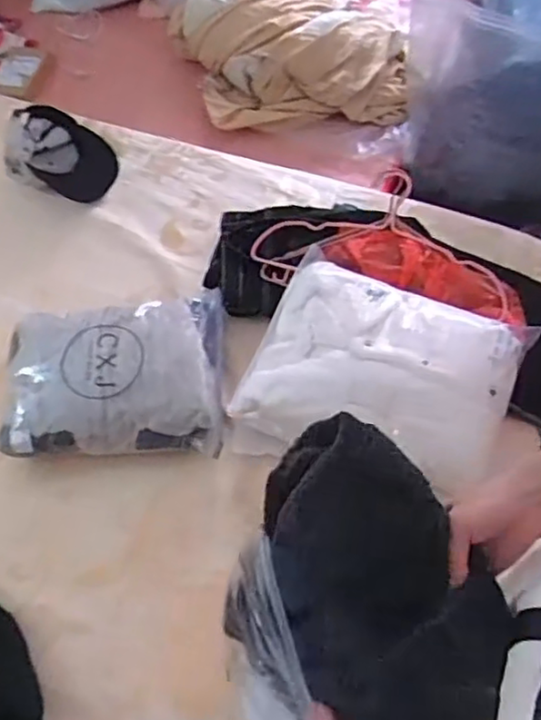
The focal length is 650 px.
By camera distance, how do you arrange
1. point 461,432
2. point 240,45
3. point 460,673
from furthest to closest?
1. point 240,45
2. point 461,432
3. point 460,673

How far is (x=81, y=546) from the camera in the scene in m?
1.007

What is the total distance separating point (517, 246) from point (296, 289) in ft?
1.533

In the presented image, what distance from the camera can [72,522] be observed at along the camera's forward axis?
3.346 feet

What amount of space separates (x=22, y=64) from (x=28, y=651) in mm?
1448

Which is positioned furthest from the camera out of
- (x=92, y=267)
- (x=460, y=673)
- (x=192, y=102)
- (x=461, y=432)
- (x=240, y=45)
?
(x=192, y=102)

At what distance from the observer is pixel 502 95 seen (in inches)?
46.87

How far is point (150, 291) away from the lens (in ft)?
4.061

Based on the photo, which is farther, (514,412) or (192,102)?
(192,102)

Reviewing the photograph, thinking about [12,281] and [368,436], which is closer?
[368,436]

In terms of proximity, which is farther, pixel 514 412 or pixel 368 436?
pixel 514 412

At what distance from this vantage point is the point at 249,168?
133.7cm

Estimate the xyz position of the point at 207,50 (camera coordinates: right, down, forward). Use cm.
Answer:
(-16.0, -79.4, 160.6)

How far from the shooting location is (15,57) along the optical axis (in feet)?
5.494

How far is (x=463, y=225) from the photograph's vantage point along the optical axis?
4.022ft

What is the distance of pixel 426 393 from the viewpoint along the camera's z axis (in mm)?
915

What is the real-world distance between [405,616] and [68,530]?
629 mm

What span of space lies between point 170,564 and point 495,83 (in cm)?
102.8

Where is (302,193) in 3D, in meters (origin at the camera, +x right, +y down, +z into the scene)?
(0.065, -0.340, 1.305)

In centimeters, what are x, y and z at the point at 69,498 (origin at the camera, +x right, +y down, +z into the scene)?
(-31.8, 21.9, 102.9)

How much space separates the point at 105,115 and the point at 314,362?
1.097 m

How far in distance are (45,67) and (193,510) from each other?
4.393 feet

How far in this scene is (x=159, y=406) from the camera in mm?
1010
